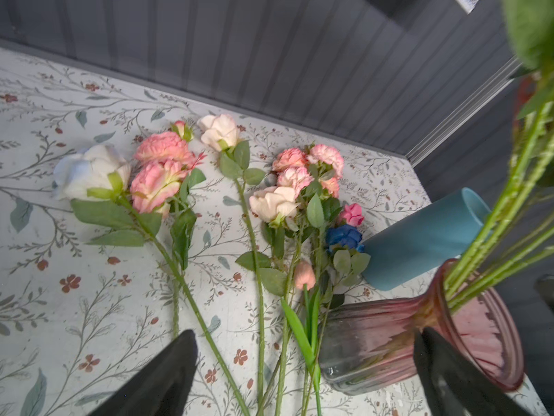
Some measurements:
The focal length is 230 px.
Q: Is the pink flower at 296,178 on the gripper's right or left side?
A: left
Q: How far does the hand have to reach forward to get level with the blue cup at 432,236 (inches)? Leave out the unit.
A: 8.6
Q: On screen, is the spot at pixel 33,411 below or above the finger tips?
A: below
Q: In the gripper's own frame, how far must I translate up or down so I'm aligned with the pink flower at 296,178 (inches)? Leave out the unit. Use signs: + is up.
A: -2.0
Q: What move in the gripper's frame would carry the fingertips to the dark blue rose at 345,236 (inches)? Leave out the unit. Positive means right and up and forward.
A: 2.5, -5.0, 10.3
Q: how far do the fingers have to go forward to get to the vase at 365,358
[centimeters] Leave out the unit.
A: 9.7
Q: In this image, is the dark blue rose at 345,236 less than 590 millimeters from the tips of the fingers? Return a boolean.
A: true
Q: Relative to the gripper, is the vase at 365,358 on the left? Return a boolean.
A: false
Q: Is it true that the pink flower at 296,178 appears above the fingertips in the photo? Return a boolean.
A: true
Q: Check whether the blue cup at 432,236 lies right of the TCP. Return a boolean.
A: true
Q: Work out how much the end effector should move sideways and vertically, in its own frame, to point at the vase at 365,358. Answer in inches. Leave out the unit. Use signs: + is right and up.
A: 2.6, -6.6
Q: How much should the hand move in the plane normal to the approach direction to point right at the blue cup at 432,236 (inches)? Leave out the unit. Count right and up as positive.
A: 7.1, -3.8
